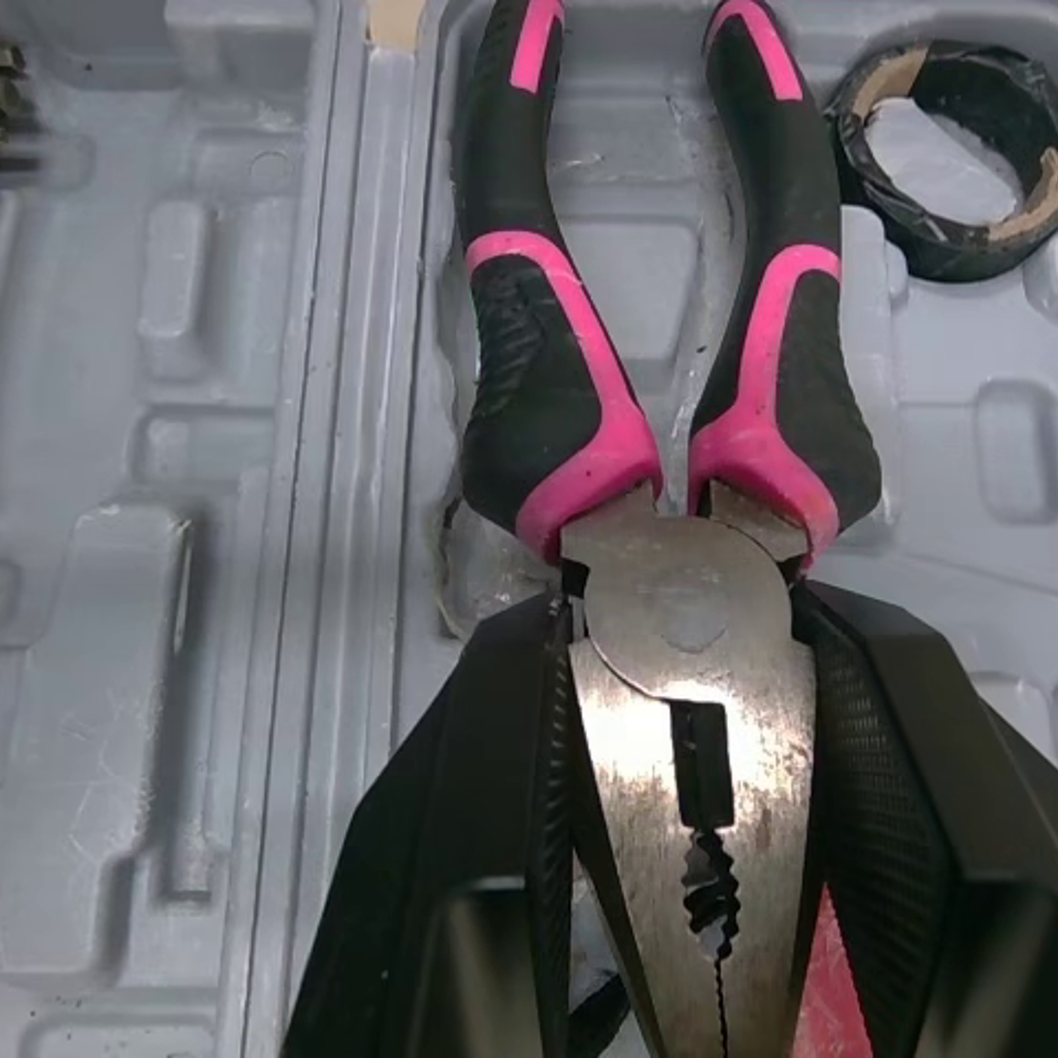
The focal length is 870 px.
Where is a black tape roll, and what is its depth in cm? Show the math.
Position in the image: (959, 162)
Edges: (874, 56), (1042, 240)
Span in the image = √((1042 - 874)² + (240 - 56)²) = 249 px
Actual span ≈ 4.4 cm
Distance from the camera = focal length · actual span / span in the image = 870 · 4.4 / 249 = 15.4 cm
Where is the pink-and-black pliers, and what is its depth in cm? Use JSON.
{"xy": [611, 457], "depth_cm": 9.5}
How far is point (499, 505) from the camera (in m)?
0.101
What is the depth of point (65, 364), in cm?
14.4
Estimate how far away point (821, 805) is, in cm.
7.7
